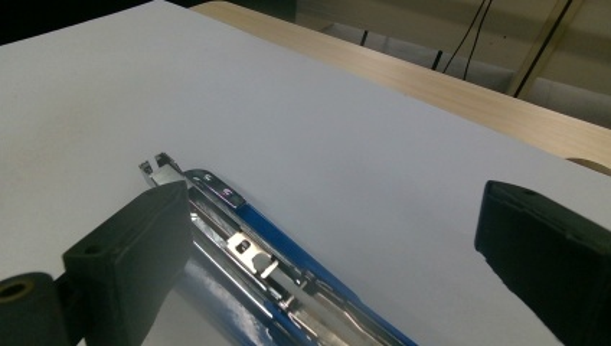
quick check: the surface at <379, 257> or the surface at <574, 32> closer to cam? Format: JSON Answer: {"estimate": "surface at <379, 257>"}
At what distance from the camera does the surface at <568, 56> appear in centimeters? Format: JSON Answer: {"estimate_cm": 105.8}
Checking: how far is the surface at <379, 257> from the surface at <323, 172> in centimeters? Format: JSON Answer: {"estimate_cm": 7.0}
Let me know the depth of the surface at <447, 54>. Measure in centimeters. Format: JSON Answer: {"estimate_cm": 125.2}
